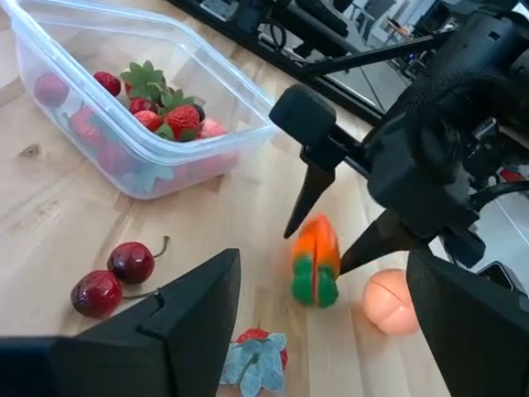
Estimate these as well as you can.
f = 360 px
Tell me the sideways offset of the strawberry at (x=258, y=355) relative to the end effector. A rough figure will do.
Left 3 cm
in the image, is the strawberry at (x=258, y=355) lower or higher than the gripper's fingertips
Lower
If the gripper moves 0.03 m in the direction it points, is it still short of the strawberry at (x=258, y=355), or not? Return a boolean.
True
